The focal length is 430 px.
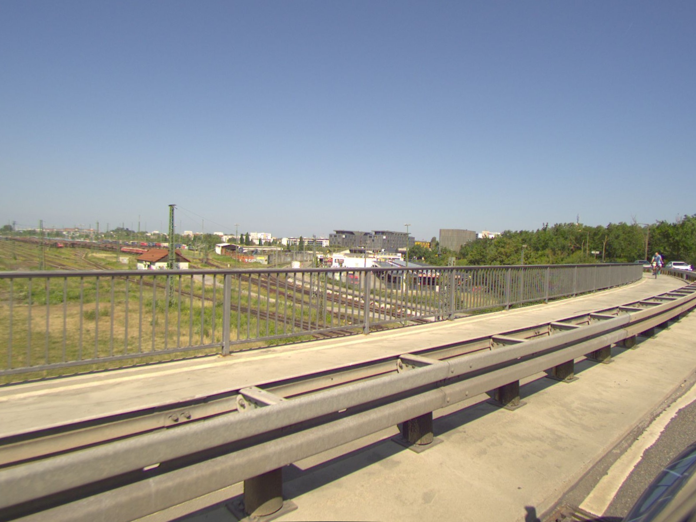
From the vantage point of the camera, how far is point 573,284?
13.0 m

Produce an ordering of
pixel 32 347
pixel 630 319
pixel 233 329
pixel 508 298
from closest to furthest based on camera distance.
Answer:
1. pixel 630 319
2. pixel 508 298
3. pixel 32 347
4. pixel 233 329

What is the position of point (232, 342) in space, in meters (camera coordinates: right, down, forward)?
(-11.14, 7.51, 41.06)

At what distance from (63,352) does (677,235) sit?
3259 inches

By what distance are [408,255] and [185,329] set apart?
27.6 meters

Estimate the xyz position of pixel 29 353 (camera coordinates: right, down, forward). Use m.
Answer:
(-26.16, 7.35, 34.45)

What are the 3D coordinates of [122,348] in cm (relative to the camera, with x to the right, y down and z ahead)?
(-1980, 740, 3718)

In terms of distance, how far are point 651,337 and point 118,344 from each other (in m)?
41.2

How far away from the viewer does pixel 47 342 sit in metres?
38.4

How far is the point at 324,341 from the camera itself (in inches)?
1785

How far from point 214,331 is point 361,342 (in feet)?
51.0

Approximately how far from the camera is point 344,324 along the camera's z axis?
54097 mm

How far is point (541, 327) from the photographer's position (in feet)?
25.9

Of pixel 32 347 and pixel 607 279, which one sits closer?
pixel 607 279

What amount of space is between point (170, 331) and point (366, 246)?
37956 mm

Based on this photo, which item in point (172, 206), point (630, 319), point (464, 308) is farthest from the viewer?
point (172, 206)

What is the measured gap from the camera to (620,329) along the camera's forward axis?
17.7 ft

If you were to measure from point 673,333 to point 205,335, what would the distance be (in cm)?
4074

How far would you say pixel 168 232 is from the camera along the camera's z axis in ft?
191

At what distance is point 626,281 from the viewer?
63.3 ft

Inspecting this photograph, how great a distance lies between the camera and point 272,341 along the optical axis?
133 feet

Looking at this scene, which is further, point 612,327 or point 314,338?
point 314,338
